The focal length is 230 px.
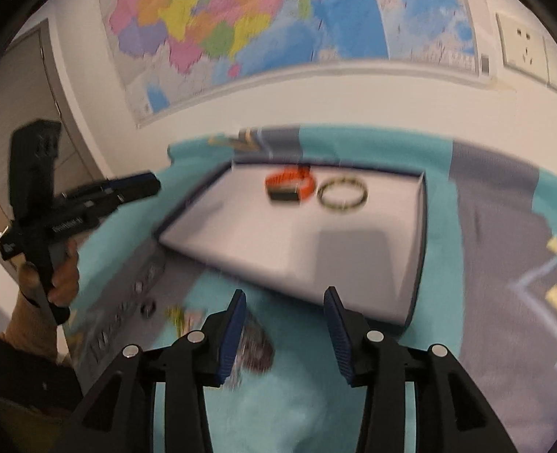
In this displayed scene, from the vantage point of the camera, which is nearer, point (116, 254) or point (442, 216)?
point (442, 216)

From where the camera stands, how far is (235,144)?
458mm

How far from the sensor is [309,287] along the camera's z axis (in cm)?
18.8

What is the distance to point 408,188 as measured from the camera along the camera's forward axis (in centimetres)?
23.5

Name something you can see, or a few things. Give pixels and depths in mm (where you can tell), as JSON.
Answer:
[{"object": "shallow white tray", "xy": [418, 221]}, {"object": "clear bag", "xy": [254, 347]}, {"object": "orange wristband", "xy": [293, 178], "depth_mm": 309}, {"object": "small ring", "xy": [148, 309]}]

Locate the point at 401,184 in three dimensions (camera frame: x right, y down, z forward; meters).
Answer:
(0.147, -0.053, 0.238)

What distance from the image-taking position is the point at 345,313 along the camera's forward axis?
90 millimetres

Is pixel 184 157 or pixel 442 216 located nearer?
pixel 442 216

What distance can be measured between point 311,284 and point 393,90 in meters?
0.29

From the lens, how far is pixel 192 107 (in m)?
0.46

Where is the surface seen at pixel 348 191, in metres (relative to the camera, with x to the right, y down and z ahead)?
(0.087, -0.045, 0.269)

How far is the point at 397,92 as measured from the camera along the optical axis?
0.25 m

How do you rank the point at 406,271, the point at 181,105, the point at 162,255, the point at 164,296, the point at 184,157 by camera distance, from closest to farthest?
the point at 406,271, the point at 164,296, the point at 162,255, the point at 181,105, the point at 184,157

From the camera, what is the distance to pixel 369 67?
0.799 feet

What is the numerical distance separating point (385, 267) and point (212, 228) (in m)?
0.21

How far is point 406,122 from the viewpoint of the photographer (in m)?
0.27

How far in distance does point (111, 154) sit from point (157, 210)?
0.99 meters
